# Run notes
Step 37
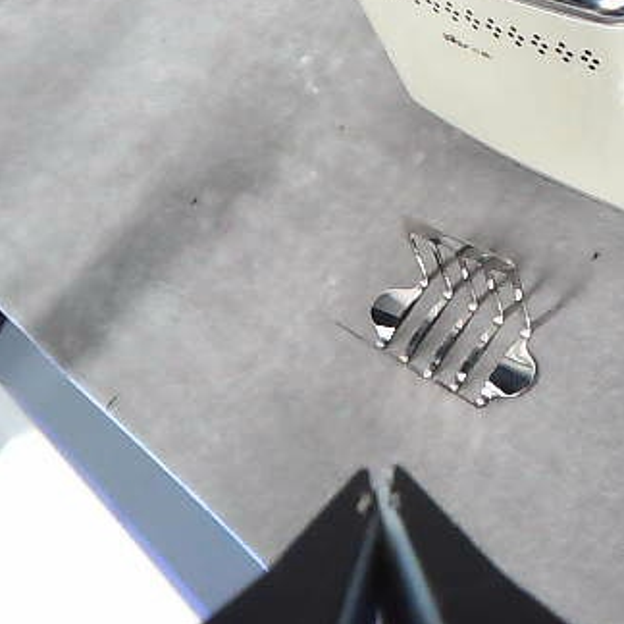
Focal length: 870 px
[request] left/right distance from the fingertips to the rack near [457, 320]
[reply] 4.4 cm to the right
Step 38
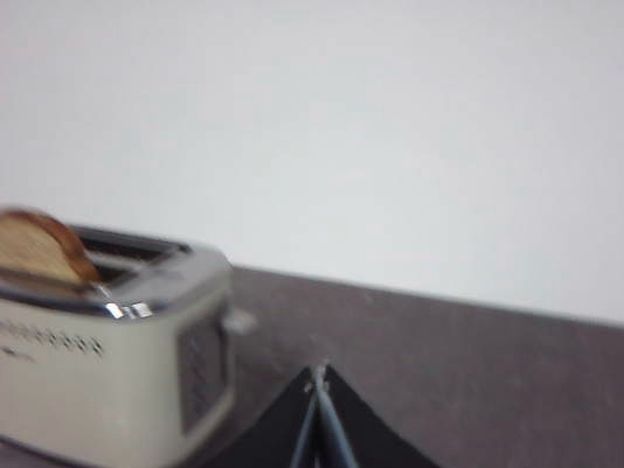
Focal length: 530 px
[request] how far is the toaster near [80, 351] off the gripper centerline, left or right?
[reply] 17.8 cm to the left
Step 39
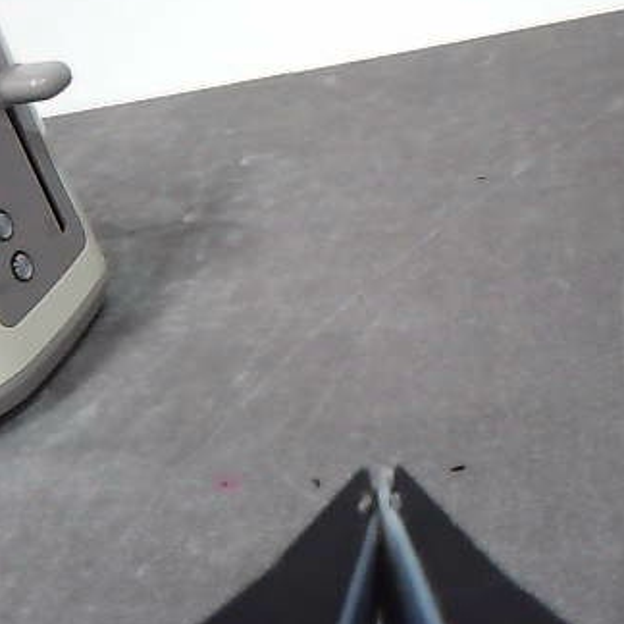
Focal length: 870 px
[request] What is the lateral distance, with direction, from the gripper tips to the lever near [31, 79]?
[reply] 14.6 cm to the left
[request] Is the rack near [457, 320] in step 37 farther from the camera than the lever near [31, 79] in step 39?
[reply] yes
